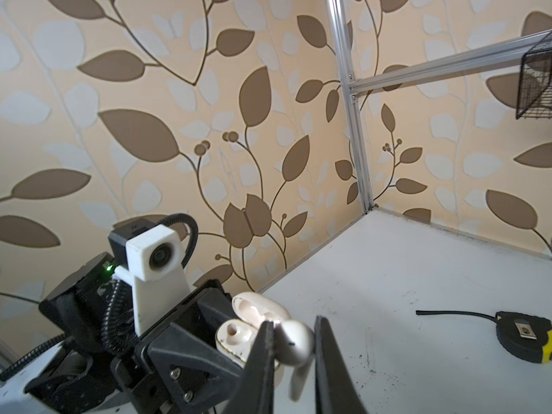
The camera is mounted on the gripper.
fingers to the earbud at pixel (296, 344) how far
0.4cm

